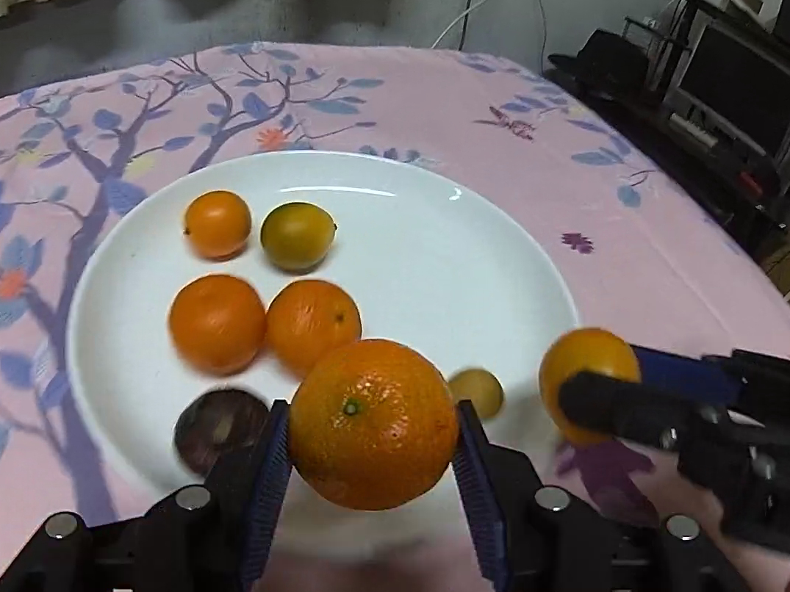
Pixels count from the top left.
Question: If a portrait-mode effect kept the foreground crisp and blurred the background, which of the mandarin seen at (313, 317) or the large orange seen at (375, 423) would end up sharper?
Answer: The large orange

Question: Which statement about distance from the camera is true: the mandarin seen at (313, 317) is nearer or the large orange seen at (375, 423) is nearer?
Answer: The large orange is nearer

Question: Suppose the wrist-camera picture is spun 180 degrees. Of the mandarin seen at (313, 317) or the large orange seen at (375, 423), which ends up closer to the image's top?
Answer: The large orange

